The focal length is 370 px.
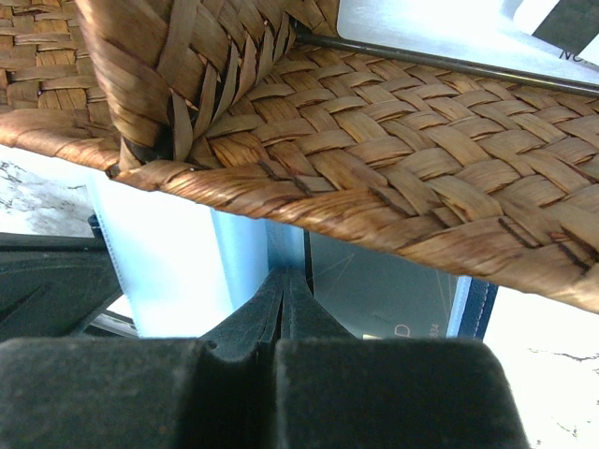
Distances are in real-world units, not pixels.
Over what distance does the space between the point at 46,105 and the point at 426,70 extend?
0.089 meters

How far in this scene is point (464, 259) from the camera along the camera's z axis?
47mm

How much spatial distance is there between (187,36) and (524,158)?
63mm

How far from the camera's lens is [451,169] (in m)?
0.062

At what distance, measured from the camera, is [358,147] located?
0.216 ft

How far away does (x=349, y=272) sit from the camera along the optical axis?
139 mm

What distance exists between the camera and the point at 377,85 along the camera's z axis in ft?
0.299

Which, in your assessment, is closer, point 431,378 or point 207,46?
point 431,378

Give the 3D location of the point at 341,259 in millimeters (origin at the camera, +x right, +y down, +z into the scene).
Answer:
(15, 12, 138)

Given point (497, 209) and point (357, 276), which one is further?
point (357, 276)

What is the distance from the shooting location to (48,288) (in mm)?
132

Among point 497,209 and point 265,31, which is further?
point 265,31

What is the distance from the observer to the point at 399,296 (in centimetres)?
13.5

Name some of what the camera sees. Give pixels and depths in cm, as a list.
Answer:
- glossy dark card (383, 290): 13.6 cm

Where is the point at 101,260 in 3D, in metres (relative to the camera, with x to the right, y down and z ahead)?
(-0.078, 0.013, 0.143)

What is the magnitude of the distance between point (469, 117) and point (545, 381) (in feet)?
0.401

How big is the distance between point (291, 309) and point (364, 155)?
0.163 feet

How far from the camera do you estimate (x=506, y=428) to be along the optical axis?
0.029m
